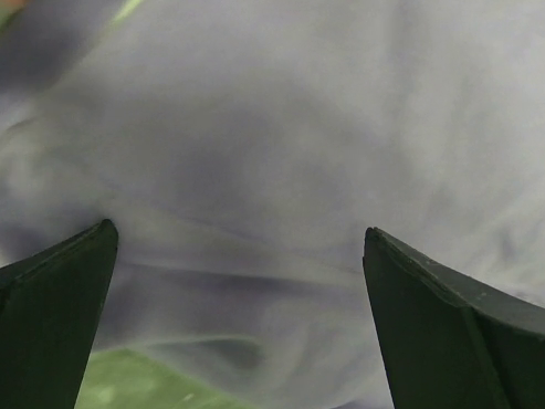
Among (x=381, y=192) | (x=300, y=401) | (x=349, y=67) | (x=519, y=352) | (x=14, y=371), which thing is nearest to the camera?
(x=519, y=352)

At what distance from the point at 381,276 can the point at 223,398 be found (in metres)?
0.11

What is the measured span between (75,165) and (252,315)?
9.1 cm

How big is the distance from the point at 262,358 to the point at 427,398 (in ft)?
0.33

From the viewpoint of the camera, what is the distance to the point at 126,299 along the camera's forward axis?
0.16m

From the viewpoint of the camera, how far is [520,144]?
0.601 feet

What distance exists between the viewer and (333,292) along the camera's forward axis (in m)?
0.19

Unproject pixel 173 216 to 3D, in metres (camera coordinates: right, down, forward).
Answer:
(-0.036, 0.004, 0.155)

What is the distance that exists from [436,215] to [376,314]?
2.76 inches

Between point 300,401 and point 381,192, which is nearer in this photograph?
point 381,192

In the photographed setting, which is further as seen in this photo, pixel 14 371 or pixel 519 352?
pixel 14 371

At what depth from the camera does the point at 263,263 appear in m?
0.17

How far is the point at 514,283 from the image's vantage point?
212mm

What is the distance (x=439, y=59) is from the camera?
16.1cm

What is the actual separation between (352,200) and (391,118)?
0.115ft

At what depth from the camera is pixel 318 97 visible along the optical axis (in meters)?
0.15

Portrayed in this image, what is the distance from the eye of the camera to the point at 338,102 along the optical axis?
0.16 metres

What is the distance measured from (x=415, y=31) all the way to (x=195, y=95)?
0.270 feet

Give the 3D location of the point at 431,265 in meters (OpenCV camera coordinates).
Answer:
(0.039, 0.015, 0.108)

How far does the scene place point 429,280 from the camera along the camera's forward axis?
0.10 meters

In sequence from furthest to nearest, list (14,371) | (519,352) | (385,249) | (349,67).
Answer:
1. (349,67)
2. (385,249)
3. (14,371)
4. (519,352)

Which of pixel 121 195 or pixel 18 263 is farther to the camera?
pixel 121 195

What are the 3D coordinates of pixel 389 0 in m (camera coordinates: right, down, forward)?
(0.041, -0.071, 0.148)
